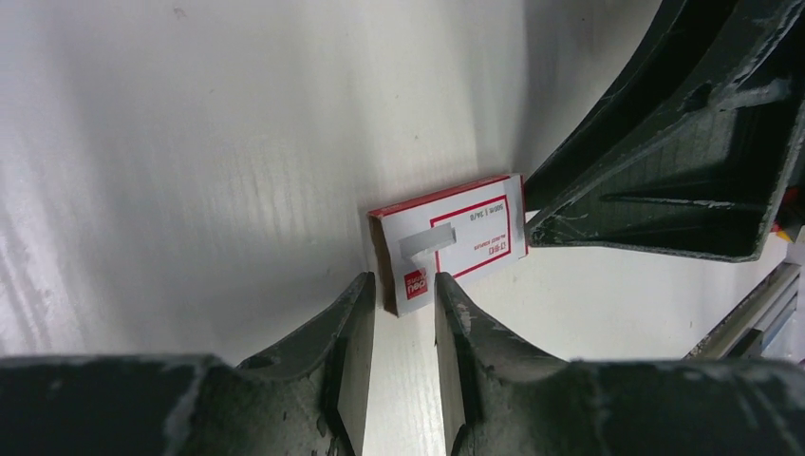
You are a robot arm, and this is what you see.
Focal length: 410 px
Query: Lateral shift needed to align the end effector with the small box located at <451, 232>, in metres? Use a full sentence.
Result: The arm's lateral step to align the jaws with the small box located at <451, 232> is 0.018 m to the right.
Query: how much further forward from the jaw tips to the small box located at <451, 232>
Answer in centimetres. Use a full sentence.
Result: Counting only the direction the gripper points, the small box located at <451, 232> is ahead of the jaw tips by 1.9 cm.
